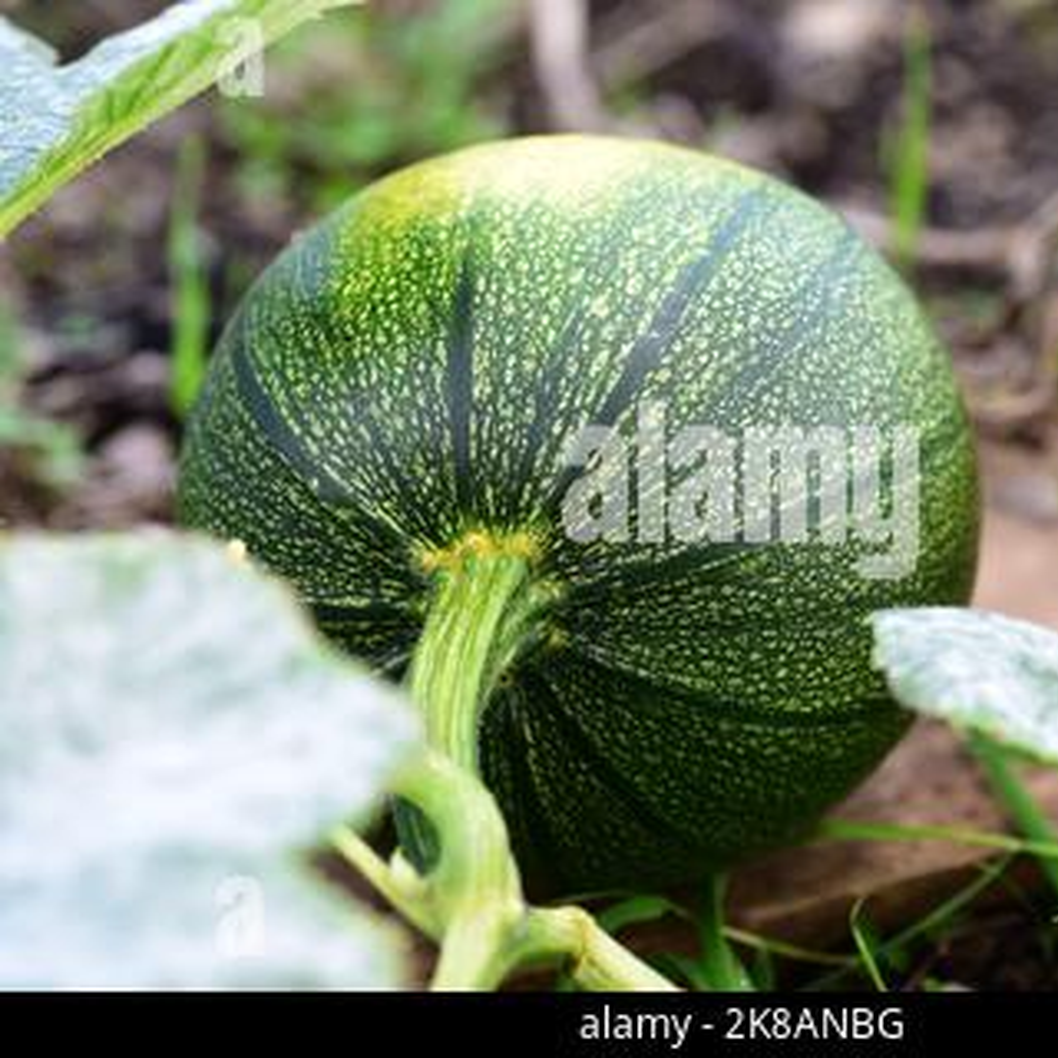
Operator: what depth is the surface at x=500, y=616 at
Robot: About 73.4 centimeters.
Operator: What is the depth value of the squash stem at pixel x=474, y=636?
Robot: About 72.4 centimeters.
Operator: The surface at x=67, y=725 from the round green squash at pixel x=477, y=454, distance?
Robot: About 21.1 centimeters.
